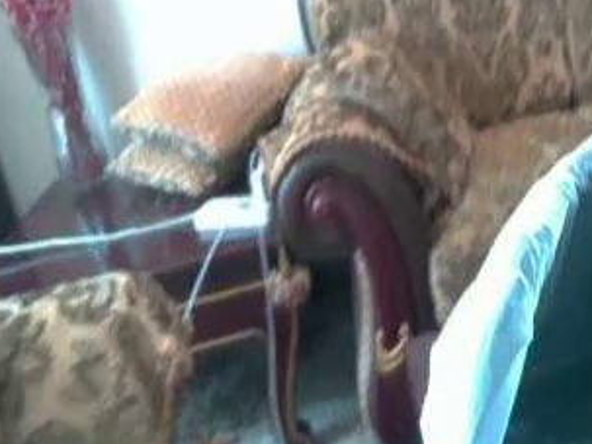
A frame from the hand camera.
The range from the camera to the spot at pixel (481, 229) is 4.6 feet.
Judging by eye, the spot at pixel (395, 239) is 4.7 feet from the camera.
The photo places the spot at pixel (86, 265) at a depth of 5.4 feet.
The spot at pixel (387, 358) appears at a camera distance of 4.9 feet.
